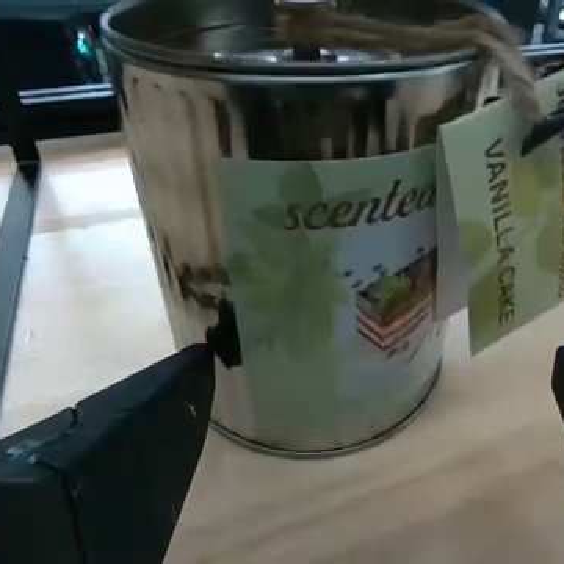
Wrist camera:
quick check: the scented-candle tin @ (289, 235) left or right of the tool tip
left
